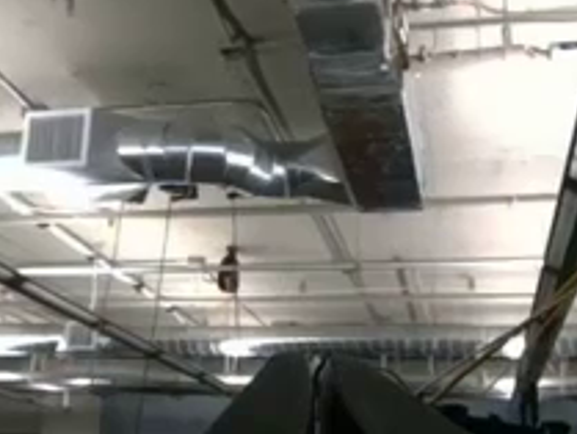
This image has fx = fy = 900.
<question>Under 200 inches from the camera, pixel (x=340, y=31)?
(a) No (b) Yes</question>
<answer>(b) Yes</answer>
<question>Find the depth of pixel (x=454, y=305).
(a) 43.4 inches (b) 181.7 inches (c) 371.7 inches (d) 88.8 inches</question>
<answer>(b) 181.7 inches</answer>
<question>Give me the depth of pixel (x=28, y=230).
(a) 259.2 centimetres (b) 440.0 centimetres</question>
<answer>(b) 440.0 centimetres</answer>
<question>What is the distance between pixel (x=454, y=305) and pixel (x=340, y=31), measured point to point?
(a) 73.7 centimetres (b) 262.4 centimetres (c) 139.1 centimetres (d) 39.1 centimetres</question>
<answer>(b) 262.4 centimetres</answer>
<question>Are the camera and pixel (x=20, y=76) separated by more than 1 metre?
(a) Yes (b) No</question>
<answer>(a) Yes</answer>
